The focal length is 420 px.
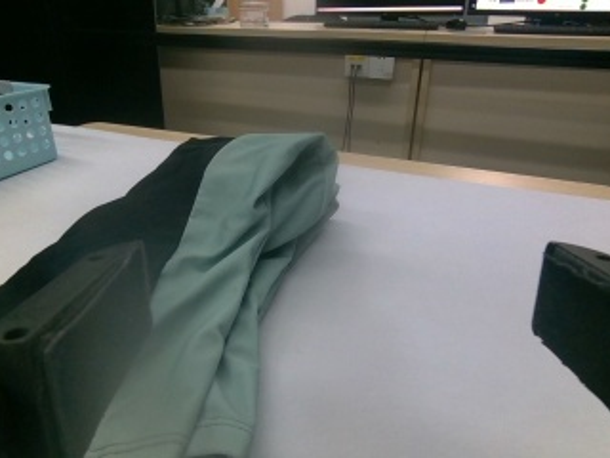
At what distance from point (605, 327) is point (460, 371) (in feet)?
0.501

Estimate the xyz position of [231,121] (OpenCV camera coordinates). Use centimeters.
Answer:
(-29.6, -43.3, 166.5)

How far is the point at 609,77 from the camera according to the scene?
1.254m

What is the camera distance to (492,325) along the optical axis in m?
0.242

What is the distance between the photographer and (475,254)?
1.009 feet

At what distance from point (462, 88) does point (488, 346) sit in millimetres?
1350

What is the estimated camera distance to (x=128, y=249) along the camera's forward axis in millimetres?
85

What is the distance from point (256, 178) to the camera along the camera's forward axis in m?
0.258

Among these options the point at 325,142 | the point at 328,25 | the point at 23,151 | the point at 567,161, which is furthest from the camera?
the point at 328,25

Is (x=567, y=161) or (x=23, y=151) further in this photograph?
(x=567, y=161)

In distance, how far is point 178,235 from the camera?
0.816ft

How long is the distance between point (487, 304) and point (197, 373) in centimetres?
17.9

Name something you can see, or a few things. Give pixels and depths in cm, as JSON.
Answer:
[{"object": "garment", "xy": [227, 258], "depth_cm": 22.9}]

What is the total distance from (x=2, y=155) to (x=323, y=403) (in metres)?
0.425

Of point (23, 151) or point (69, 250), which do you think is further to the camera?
point (23, 151)

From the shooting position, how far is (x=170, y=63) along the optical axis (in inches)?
63.99

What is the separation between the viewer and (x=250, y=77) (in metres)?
1.558

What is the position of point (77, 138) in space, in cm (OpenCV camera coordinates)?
(-30.9, -12.3, 55.8)
